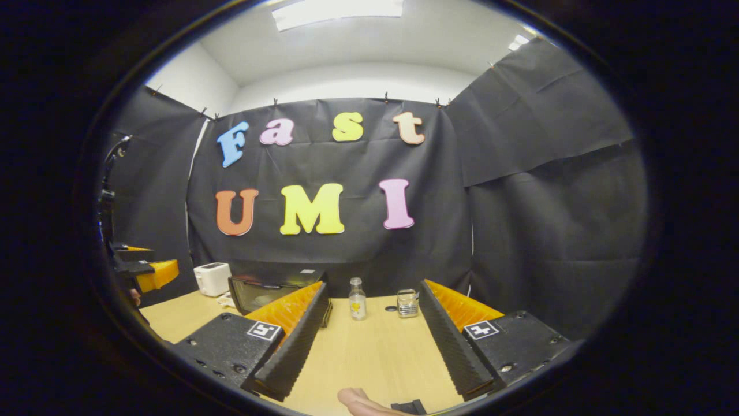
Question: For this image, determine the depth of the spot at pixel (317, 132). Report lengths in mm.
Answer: It's about 1026 mm away.

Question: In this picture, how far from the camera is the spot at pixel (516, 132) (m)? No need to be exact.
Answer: Around 0.61 m.

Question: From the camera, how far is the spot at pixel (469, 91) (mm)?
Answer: I'd say 857 mm.

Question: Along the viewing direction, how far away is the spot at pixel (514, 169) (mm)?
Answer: Around 681 mm.

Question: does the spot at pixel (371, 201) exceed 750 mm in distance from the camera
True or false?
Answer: True

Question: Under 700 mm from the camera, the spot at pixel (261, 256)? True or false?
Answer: False

